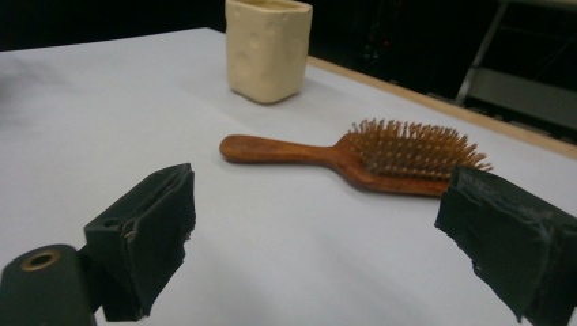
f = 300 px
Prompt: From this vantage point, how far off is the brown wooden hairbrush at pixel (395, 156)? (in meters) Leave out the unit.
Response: 0.255

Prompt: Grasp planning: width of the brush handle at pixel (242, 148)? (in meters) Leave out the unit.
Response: 0.020

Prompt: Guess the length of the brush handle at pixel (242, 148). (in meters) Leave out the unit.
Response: 0.101

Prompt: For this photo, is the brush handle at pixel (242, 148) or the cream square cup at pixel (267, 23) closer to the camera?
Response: brush handle

